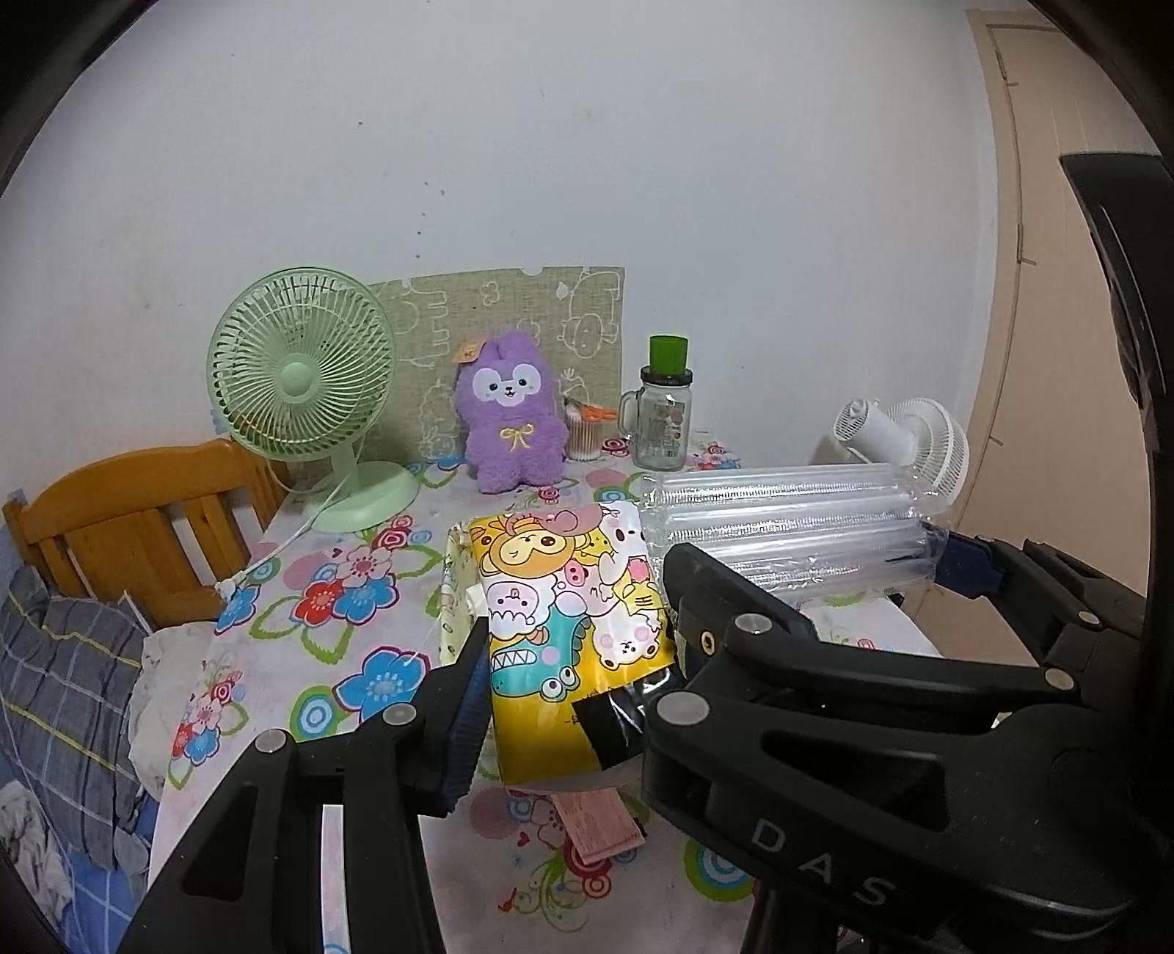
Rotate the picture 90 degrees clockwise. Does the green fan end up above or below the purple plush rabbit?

Above

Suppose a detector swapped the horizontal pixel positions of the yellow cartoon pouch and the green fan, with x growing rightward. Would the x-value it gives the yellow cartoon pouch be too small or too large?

Too small

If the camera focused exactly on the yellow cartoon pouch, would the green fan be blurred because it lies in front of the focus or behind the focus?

Behind the focus

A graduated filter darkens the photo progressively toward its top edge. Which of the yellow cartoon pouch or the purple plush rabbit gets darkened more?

The purple plush rabbit

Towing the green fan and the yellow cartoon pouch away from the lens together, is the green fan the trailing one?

No

